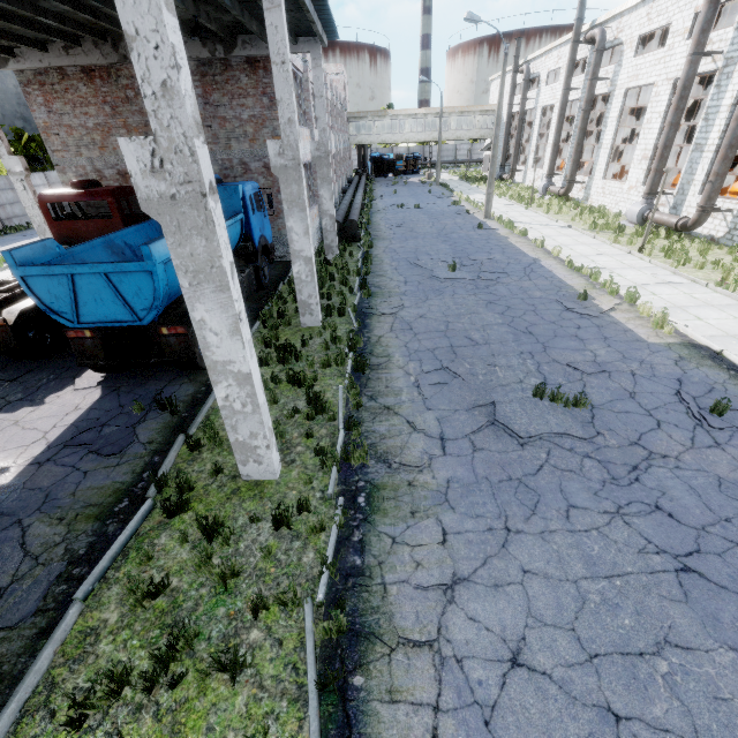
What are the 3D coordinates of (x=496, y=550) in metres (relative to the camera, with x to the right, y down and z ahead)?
(1.71, 2.44, 4.95)

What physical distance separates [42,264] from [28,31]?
10243mm

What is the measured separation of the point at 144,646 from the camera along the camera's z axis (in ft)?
13.7

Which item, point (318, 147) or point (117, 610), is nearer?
point (117, 610)

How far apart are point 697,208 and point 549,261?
7.83 metres

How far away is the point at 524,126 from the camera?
3944 centimetres

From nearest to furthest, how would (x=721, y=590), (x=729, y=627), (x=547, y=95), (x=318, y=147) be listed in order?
(x=729, y=627) → (x=721, y=590) → (x=318, y=147) → (x=547, y=95)

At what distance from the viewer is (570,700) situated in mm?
3611

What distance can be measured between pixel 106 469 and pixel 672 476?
9492 millimetres

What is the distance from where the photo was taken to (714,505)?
5.39m

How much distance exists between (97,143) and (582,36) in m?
33.9

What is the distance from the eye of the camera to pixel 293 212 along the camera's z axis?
9586 mm

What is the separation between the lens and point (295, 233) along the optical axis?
32.3 feet

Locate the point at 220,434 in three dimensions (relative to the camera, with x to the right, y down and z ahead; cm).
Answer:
(-290, 127, 721)

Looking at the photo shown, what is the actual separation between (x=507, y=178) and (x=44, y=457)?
151ft

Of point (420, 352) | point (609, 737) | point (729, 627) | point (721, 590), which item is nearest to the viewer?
point (609, 737)

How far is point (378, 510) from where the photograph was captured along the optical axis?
557 centimetres

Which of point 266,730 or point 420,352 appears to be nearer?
point 266,730

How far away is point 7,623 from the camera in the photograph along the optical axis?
438cm

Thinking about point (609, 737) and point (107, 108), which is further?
point (107, 108)

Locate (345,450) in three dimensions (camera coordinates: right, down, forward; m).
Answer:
(-0.40, 1.38, 6.28)

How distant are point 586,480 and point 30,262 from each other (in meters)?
11.0

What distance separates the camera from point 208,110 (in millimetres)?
14844
